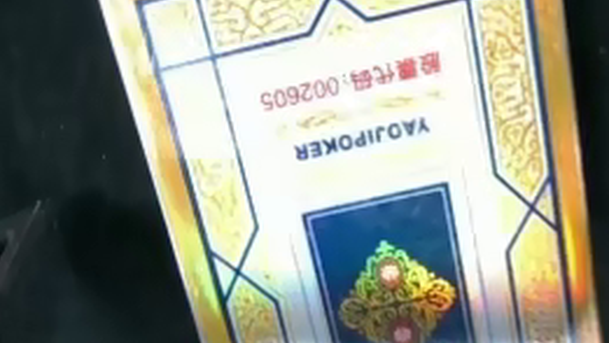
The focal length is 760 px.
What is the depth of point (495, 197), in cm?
11.1
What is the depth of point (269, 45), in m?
0.104
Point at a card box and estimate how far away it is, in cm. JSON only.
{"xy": [362, 208], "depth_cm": 11.2}
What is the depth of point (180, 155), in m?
0.109
